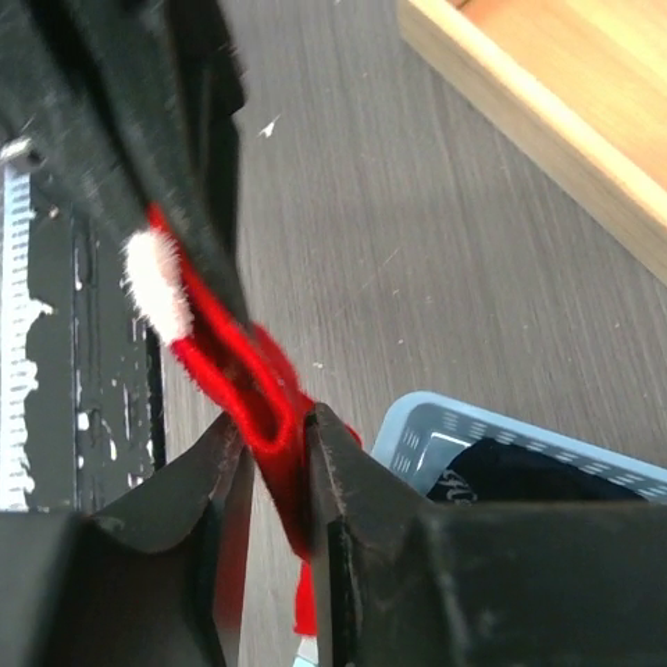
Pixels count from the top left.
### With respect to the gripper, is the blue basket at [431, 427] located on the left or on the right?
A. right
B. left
A

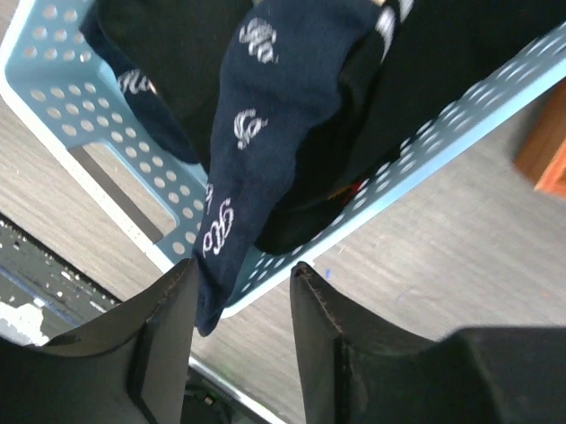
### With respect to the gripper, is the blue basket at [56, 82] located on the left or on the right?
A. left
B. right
A

